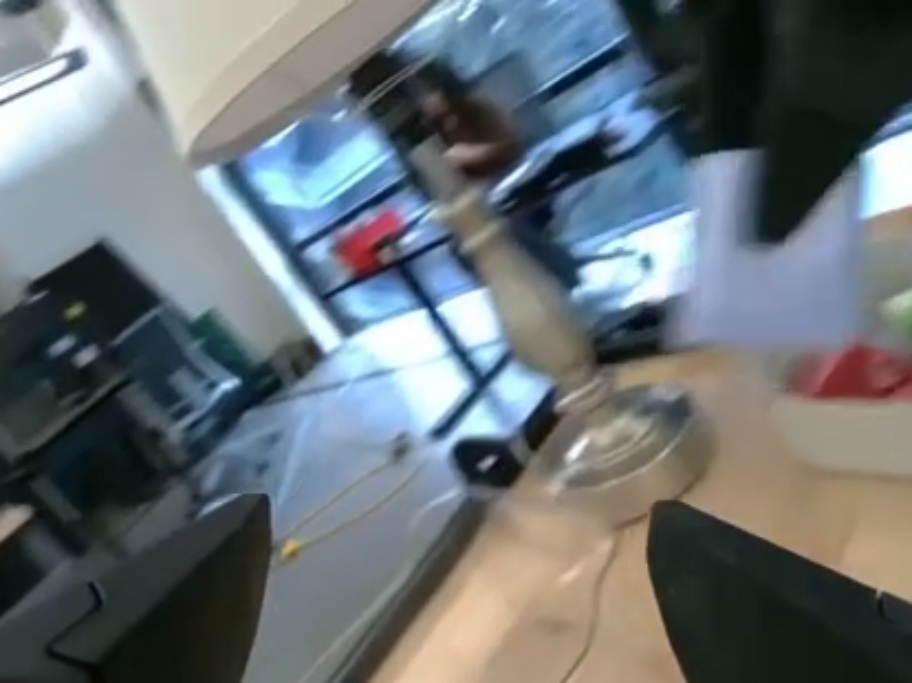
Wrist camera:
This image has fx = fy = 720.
Q: Suppose a toy car drives from the held block at pixel <763, 300> straight to the photo's left side. Does it have to cross the middle of the photo?
A: Yes.
Q: In which direction, left or right, would the held block at pixel <763, 300> travel across the frame if it were brought toward the middle?
A: Left.
